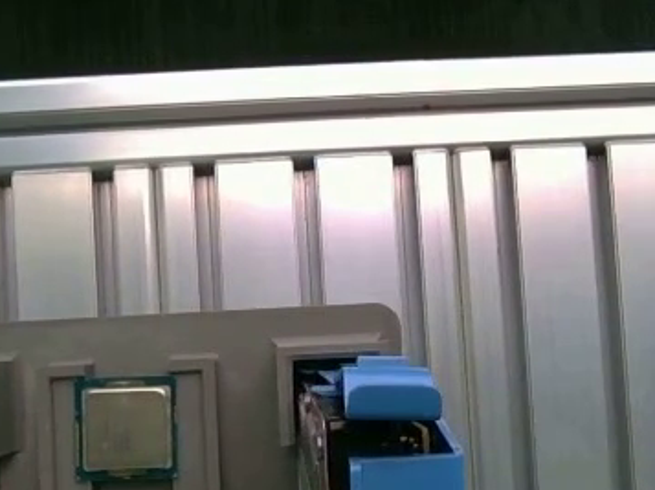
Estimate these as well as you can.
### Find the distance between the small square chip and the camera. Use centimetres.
26.0 cm

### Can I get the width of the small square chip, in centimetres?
3.4 cm

